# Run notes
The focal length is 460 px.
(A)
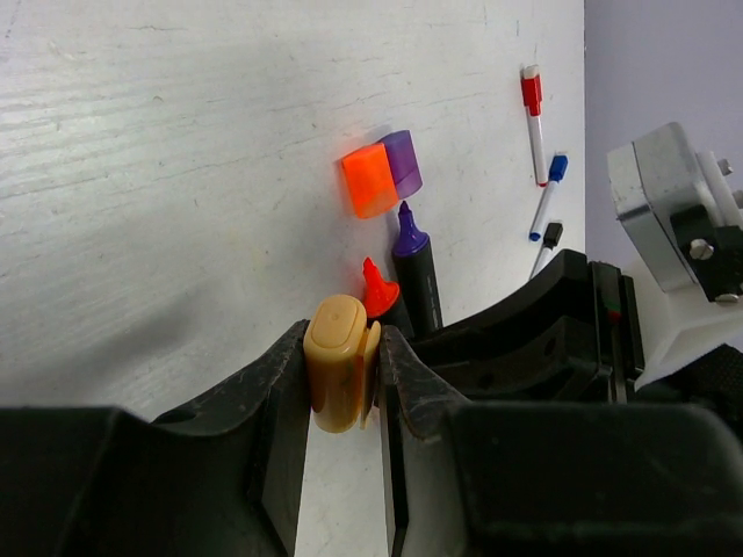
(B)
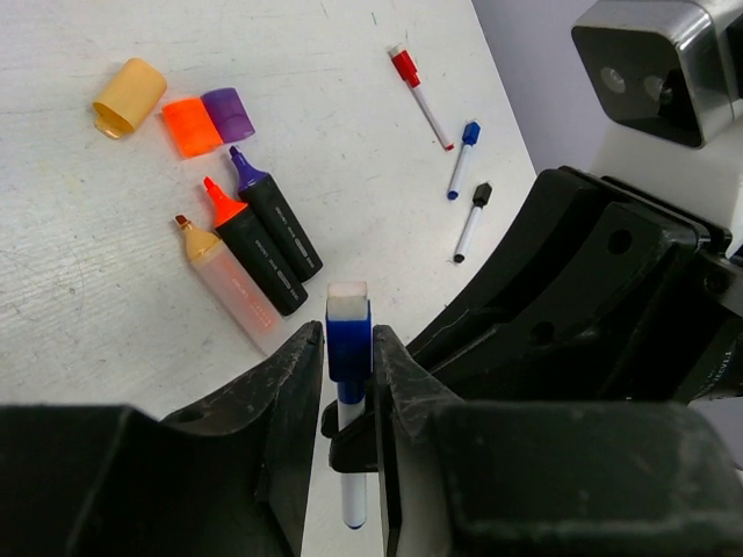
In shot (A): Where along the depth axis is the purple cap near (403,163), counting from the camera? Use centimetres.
23.8

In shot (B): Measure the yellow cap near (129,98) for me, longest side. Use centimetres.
4.6

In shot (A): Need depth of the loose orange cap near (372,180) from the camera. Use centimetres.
22.2

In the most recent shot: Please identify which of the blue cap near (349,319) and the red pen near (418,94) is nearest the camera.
blue cap

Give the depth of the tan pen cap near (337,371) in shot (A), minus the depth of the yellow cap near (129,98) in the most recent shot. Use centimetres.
-12.7

